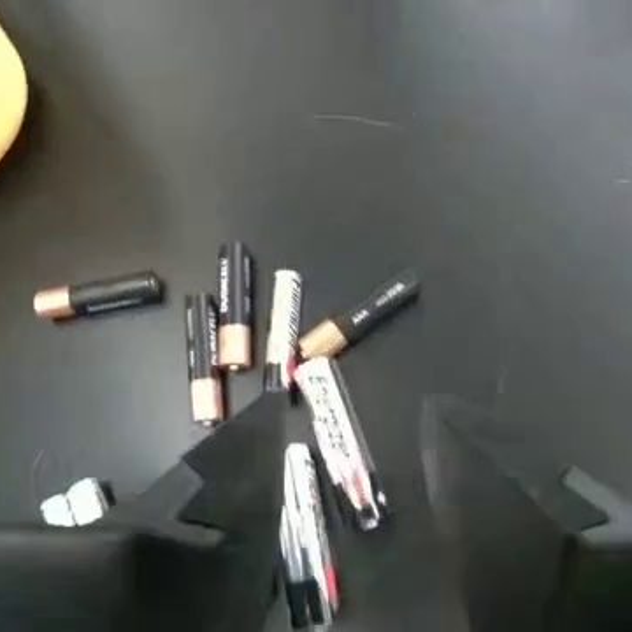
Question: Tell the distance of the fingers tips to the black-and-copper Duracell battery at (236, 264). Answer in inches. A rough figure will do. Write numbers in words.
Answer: four inches

